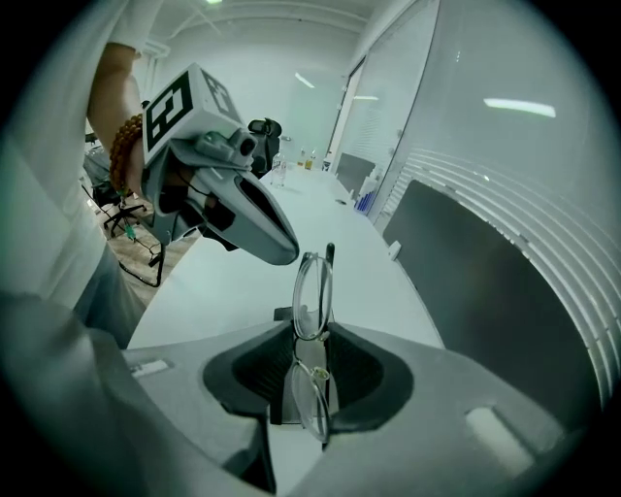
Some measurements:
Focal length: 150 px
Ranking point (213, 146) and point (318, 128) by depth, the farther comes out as point (318, 128).
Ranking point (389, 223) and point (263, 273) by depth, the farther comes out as point (389, 223).
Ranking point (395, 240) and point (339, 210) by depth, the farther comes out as point (339, 210).
